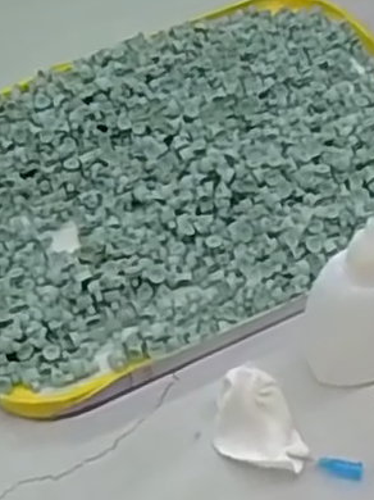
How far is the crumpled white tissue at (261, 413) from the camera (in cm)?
34.9
